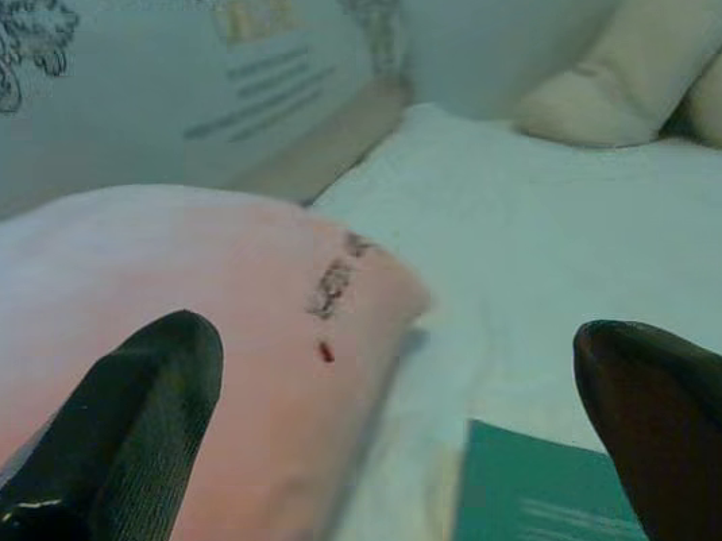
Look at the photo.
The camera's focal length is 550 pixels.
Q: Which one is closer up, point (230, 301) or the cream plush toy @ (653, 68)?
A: Point (230, 301) is closer.
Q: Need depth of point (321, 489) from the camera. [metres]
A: Somewhere near 0.229 m.
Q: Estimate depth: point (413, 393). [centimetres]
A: Approximately 36.8 cm.
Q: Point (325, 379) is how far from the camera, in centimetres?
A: Depth: 25.9 cm.
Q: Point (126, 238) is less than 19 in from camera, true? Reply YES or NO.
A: YES
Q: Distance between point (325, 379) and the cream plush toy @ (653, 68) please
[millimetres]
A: Somewhere around 877 mm.
